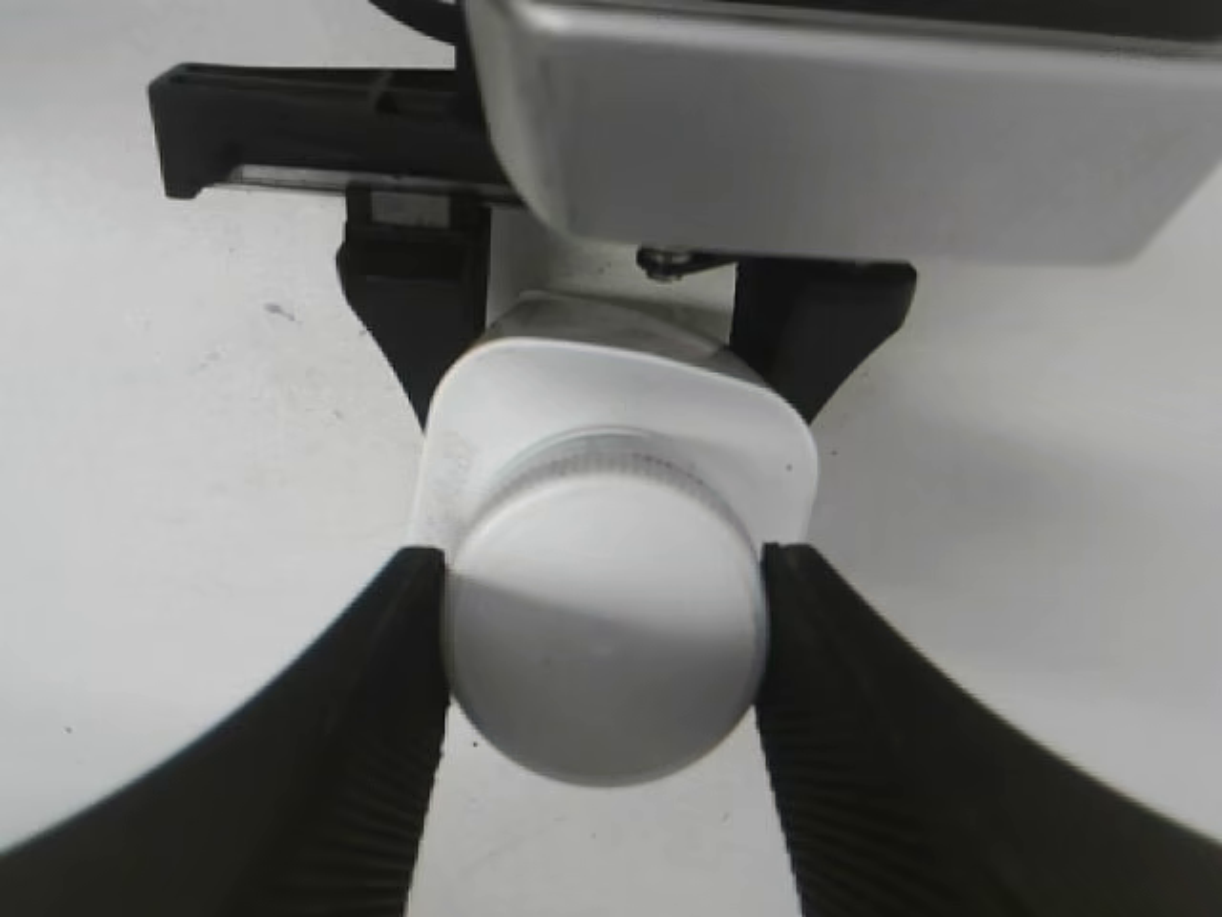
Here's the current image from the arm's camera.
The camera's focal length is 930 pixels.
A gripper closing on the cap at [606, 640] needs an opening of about four centimetres.
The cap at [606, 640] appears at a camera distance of eleven centimetres.
